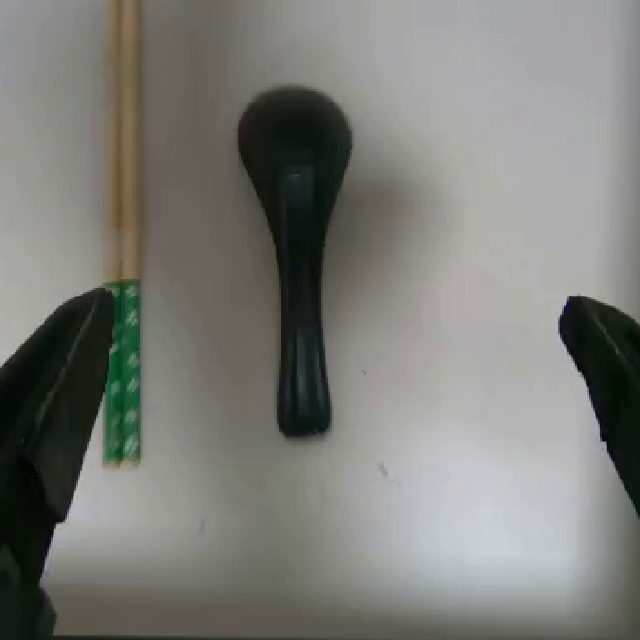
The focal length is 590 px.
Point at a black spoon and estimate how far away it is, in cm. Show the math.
Position in the image: (298, 236)
Edges: (294, 87), (294, 437)
Apparent size = 437 - 87 = 350 px
Actual size ≈ 14.7 cm
Depth = focal length × actual size / apparent size = 590 × 14.7 / 350 = 24.8 cm
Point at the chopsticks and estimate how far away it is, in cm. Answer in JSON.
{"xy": [127, 184], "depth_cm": 25.2}
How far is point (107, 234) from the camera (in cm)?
25.2
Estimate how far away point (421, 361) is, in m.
0.257
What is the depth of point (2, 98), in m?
0.252
